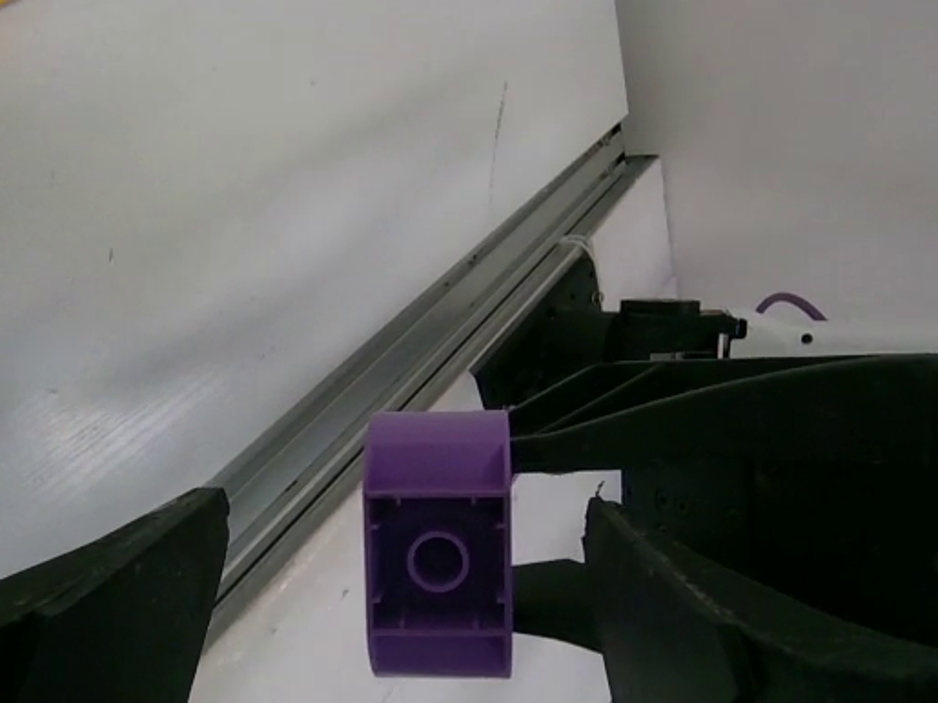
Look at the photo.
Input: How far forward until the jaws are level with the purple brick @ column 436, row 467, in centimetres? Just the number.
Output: 1
